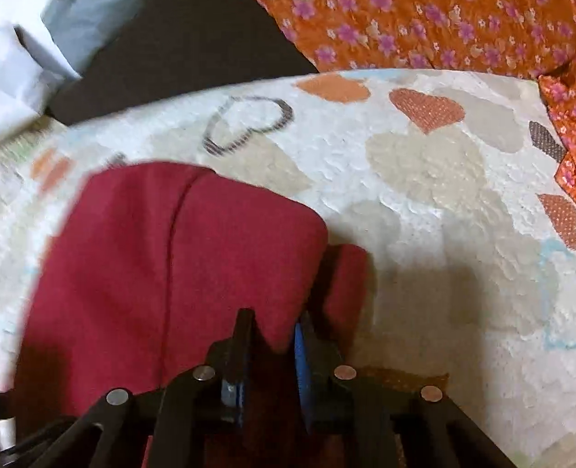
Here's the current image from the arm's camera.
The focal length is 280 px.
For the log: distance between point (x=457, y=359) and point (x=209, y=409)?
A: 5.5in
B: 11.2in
A

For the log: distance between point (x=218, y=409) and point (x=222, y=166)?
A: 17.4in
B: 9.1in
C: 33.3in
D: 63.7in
B

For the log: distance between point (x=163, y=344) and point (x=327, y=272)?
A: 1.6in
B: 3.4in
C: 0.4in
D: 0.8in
B

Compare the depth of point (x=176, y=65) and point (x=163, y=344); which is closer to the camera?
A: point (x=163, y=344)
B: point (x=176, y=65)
A

